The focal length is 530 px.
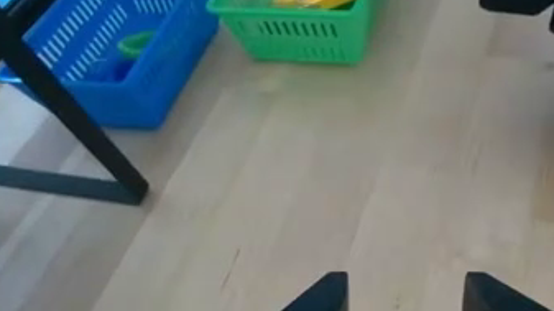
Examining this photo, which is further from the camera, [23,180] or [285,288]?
[23,180]

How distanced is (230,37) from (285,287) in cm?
24.3

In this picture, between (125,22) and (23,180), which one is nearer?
(23,180)

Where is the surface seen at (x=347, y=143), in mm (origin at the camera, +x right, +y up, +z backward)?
(48, 7, -355)

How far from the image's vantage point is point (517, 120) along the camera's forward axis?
0.33m

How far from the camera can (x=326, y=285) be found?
9.5 centimetres

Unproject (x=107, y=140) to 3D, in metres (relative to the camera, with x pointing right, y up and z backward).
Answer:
(-0.098, 0.008, -0.334)

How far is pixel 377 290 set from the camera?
11.10 inches

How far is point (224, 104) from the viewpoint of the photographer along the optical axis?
41.4cm

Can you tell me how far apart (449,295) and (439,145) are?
10.4 cm

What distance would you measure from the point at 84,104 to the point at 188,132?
0.07 metres

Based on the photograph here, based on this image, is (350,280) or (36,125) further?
(36,125)

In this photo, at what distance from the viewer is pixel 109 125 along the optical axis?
1.390 ft

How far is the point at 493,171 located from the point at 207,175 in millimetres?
188

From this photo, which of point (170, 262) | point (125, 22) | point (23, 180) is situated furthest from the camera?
point (125, 22)

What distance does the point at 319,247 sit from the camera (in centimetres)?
31.0

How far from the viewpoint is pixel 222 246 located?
331 mm

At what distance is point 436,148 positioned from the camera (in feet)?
1.09

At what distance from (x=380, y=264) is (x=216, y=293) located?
9.7 centimetres

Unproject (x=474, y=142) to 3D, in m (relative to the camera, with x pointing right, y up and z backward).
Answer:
(0.125, 0.009, -0.326)

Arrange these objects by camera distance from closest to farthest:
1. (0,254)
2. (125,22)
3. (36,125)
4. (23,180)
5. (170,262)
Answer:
(170,262) < (0,254) < (23,180) < (36,125) < (125,22)

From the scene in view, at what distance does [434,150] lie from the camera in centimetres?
33.1

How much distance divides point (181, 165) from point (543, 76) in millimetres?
256
